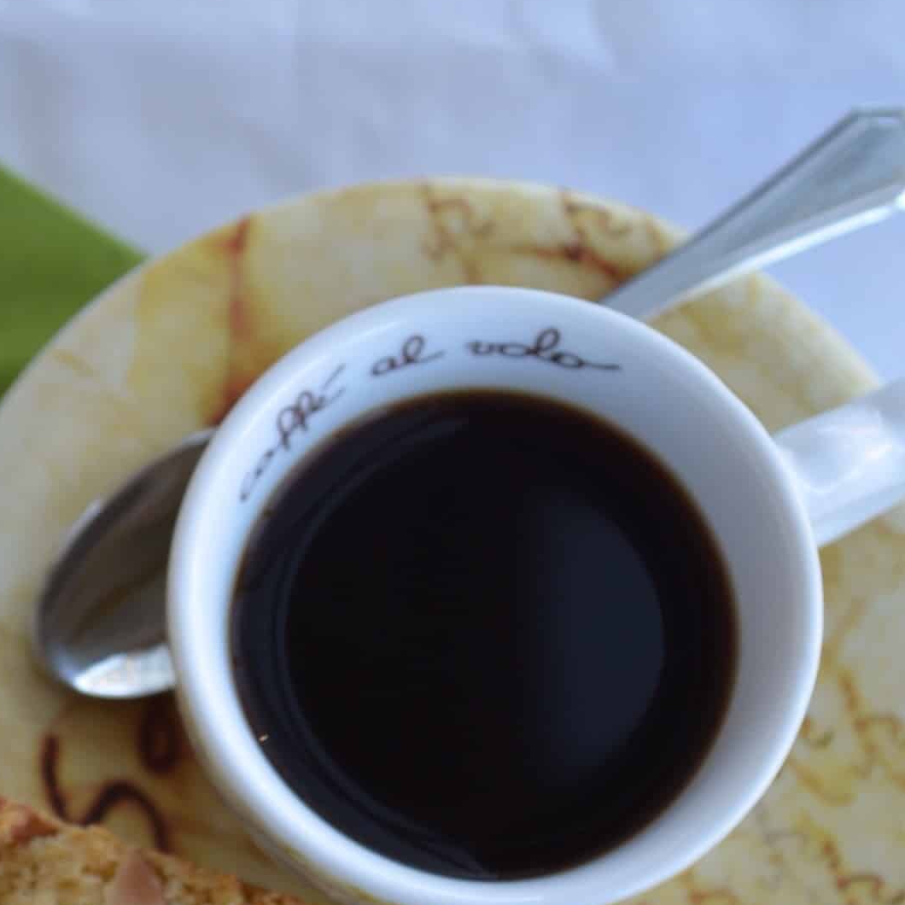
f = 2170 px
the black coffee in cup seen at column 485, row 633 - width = 51 millimetres
